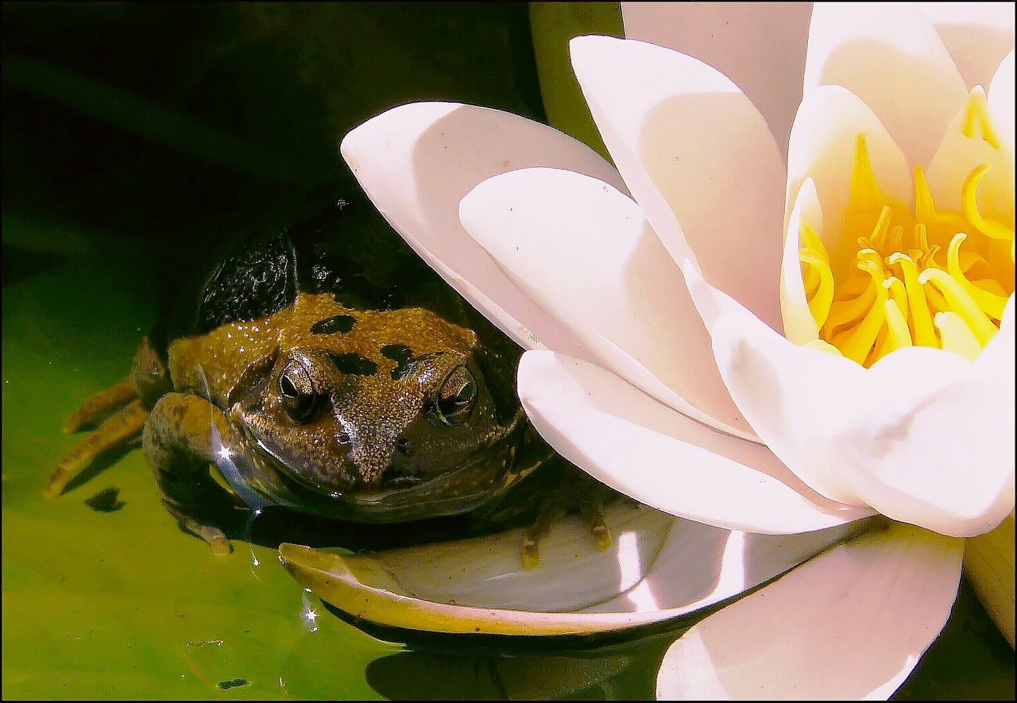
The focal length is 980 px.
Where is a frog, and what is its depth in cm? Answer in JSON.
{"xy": [326, 395], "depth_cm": 9.1}
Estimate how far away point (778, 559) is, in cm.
6.8
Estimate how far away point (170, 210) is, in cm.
10.6
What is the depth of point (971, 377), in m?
0.05
